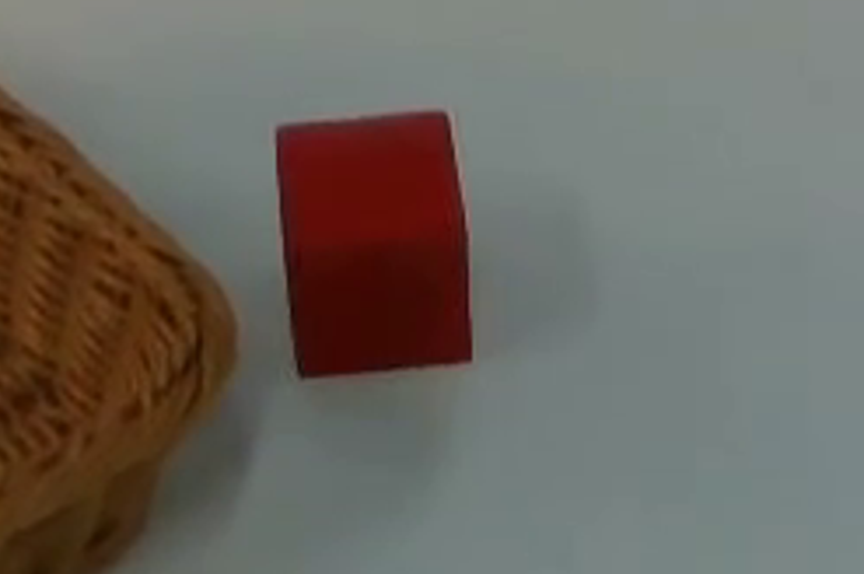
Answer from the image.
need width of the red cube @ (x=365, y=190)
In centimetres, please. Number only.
4.8
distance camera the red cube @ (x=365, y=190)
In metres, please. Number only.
0.556
